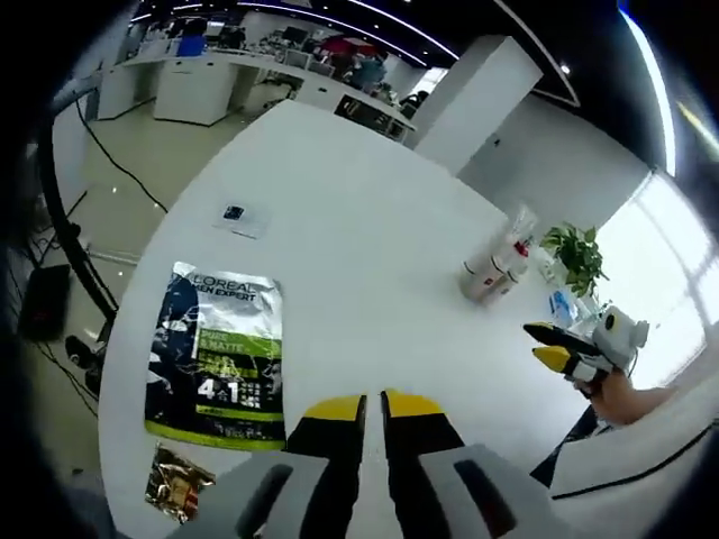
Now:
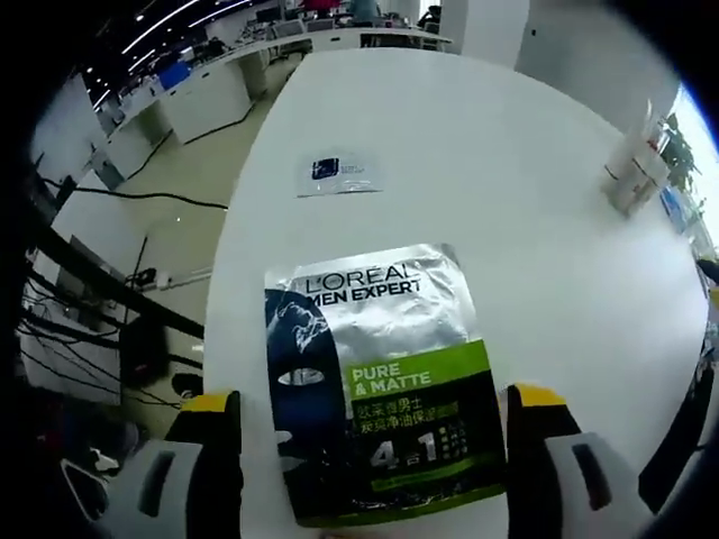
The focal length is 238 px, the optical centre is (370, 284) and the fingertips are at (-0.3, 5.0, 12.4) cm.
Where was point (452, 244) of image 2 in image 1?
[283, 282]
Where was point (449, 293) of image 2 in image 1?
[269, 308]
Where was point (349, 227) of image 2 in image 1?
[230, 255]
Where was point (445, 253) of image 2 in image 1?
[276, 286]
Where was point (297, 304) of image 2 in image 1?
[185, 286]
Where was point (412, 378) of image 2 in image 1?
[233, 346]
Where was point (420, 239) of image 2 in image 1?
[266, 274]
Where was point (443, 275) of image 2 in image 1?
[269, 297]
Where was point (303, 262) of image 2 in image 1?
[198, 265]
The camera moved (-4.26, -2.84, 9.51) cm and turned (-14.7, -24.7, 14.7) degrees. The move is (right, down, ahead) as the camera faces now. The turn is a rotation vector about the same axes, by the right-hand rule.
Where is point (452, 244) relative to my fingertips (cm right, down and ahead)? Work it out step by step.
Match in image 1: (283, 282)
Lens distortion: too large to triangulate
Estimated depth ~ 14.8 cm
Right of the camera ~ 5.4 cm
Down from the camera ~ -2.7 cm
From the fingertips = (right, down, depth) - fingertips = (5.4, -2.7, 14.8) - (-0.3, 5.0, 12.4) = (5.7, -7.7, 2.4) cm
Between the fingers? no
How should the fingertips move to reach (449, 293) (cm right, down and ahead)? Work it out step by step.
Match in image 1: (269, 308)
Lens distortion: too large to triangulate
Estimated depth ~ 13.3 cm
Right of the camera ~ 4.6 cm
Down from the camera ~ 0.5 cm
From the fingertips = (right, down, depth) - fingertips = (4.6, 0.5, 13.3) - (-0.3, 5.0, 12.4) = (4.9, -4.5, 0.9) cm
Between the fingers? no
